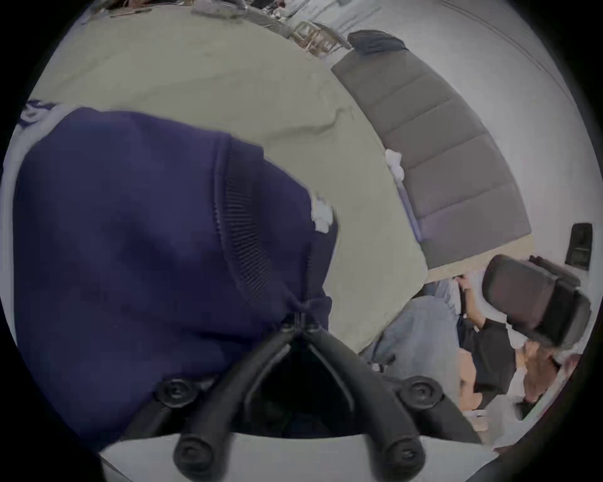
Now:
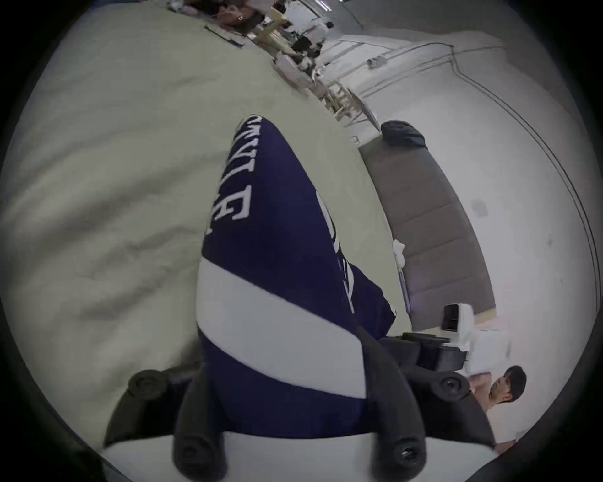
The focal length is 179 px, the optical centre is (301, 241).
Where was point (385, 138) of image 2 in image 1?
[357, 50]
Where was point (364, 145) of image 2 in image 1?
[336, 64]
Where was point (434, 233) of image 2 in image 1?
[437, 136]
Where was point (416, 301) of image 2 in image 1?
[428, 226]
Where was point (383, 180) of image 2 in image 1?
[363, 90]
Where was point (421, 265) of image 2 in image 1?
[428, 177]
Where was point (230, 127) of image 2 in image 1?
out of view
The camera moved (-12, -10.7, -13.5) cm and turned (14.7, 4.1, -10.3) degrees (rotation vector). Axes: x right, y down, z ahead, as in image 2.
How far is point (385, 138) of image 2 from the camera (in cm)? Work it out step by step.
In image 1: (357, 50)
Lens distortion: too large to triangulate
Estimated depth ≈ 84.7 cm
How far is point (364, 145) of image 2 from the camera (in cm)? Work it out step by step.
In image 1: (336, 64)
Lens distortion: too large to triangulate
Estimated depth ≈ 100.9 cm
